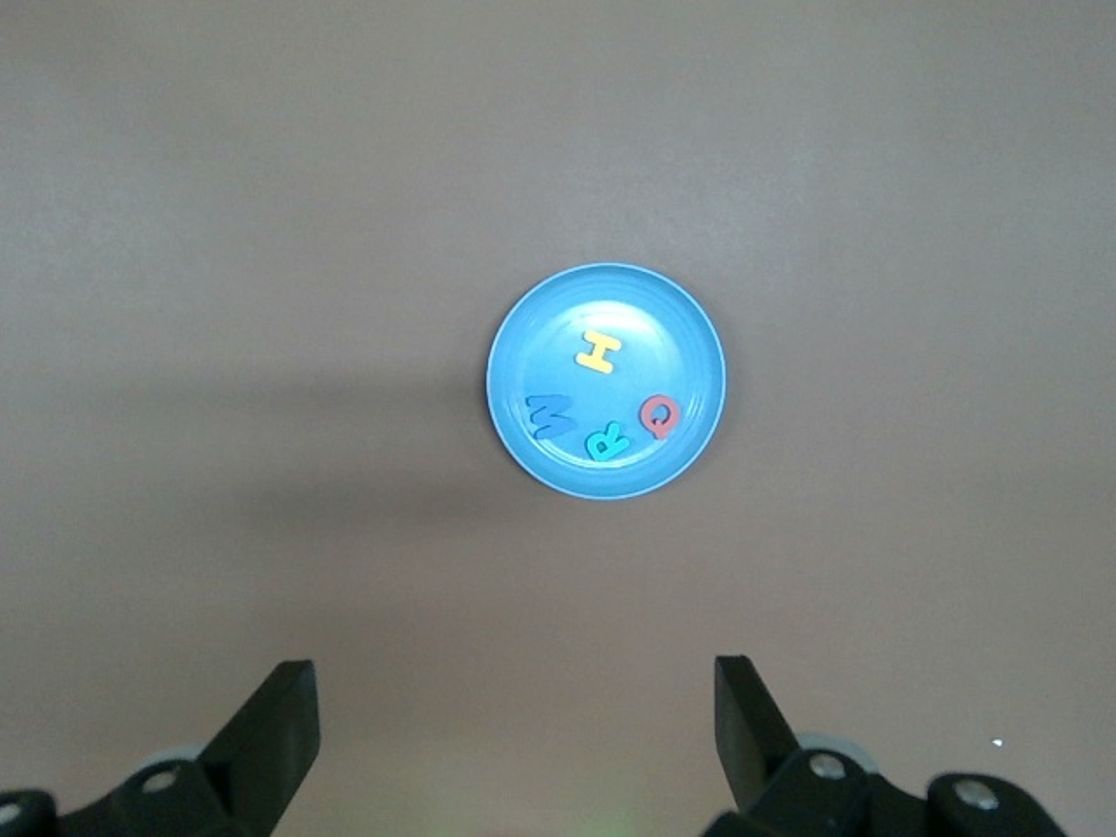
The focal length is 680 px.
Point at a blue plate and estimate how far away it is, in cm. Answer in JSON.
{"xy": [605, 361], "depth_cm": 57.2}
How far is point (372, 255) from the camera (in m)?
0.557
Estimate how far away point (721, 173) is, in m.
0.549
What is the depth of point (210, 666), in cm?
62.3
